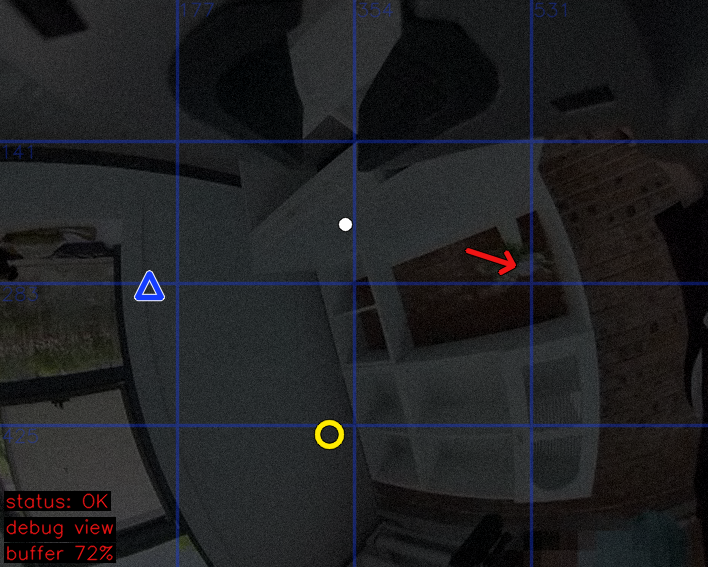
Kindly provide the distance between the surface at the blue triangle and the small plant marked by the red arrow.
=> Roughly 145.0cm
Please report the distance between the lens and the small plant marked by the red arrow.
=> Roughly 73.4cm
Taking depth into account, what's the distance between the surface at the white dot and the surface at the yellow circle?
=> Roughly 125.5cm
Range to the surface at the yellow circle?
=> Roughly 125.6cm
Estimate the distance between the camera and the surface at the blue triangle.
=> Roughly 76.5cm
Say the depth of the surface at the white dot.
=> Roughly 70.8cm
